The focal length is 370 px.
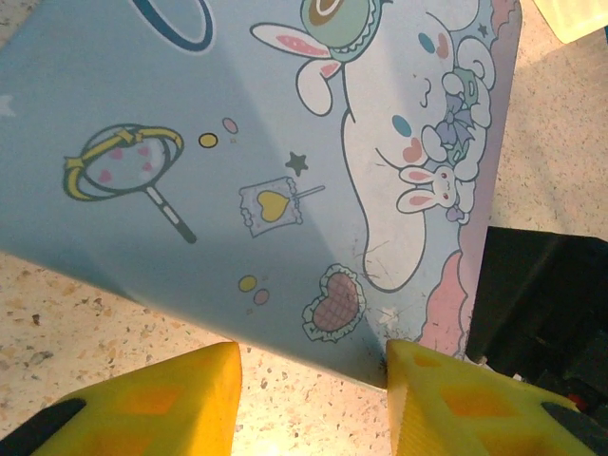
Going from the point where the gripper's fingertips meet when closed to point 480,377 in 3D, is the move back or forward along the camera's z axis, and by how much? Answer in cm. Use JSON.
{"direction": "back", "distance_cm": 2.2}

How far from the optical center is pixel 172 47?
76mm

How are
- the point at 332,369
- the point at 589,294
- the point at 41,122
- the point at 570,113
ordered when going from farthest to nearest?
the point at 570,113 → the point at 589,294 → the point at 332,369 → the point at 41,122

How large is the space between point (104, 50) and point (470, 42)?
0.11 meters

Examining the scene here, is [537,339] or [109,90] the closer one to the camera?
[109,90]

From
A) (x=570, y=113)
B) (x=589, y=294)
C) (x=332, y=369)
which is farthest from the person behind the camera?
(x=570, y=113)

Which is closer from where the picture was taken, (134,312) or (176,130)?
(176,130)

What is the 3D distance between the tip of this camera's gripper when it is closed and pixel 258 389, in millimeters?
69

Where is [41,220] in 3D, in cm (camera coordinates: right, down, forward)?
(-4.6, -0.1, 6.4)

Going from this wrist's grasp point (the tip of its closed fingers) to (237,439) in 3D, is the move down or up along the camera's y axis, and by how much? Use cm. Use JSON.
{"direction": "down", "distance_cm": 4.9}

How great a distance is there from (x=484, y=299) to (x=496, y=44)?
94 mm

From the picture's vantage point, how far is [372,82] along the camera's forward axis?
10.0 cm

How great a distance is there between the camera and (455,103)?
115mm

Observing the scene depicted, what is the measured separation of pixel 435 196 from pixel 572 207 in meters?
0.29

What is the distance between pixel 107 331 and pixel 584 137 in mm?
432

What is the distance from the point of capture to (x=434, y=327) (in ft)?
0.34

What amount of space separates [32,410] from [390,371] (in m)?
0.11

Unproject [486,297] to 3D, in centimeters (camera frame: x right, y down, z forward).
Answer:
(7.0, 2.7, 14.1)

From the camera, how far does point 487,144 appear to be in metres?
0.12

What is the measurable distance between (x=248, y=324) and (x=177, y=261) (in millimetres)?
20

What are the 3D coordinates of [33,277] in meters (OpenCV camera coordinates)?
(-0.087, 0.016, 0.117)

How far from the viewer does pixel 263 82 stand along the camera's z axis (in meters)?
0.09

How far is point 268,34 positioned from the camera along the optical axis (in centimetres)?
8.6

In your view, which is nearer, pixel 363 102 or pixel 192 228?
pixel 192 228

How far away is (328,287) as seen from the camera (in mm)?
89

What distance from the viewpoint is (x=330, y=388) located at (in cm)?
16.9

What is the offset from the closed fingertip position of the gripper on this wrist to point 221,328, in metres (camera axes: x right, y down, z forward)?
(-0.018, -0.013, -0.016)
